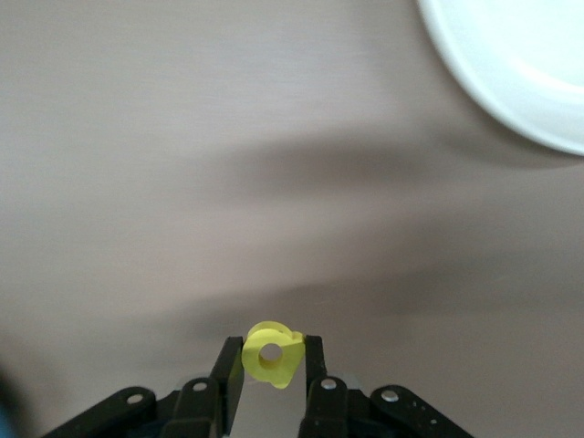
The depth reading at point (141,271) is 210 millimetres.
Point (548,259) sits 194 millimetres from the camera.
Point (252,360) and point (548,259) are 169 millimetres apart.
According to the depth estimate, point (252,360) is 146 millimetres from the camera.
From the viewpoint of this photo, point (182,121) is 185 millimetres away.
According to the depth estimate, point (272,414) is 233 millimetres from the camera.
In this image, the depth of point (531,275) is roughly 197 millimetres.
